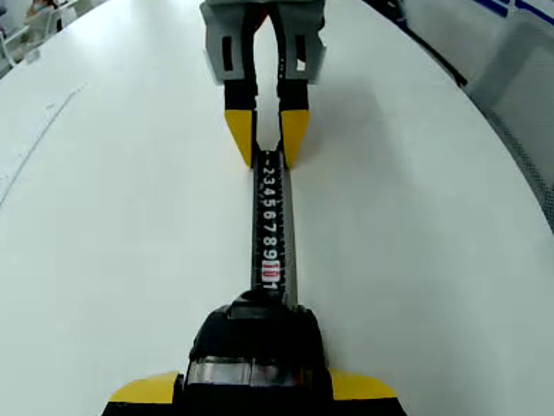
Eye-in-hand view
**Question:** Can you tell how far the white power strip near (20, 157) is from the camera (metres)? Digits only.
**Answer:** 0.308

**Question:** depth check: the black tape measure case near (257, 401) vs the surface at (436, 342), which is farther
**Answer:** surface at (436, 342)

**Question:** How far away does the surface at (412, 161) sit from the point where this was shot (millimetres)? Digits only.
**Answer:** 246

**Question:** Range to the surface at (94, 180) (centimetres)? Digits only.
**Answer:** 25.7

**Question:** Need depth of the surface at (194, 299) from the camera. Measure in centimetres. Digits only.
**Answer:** 17.9

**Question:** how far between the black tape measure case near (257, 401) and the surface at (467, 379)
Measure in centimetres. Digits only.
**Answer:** 14.7

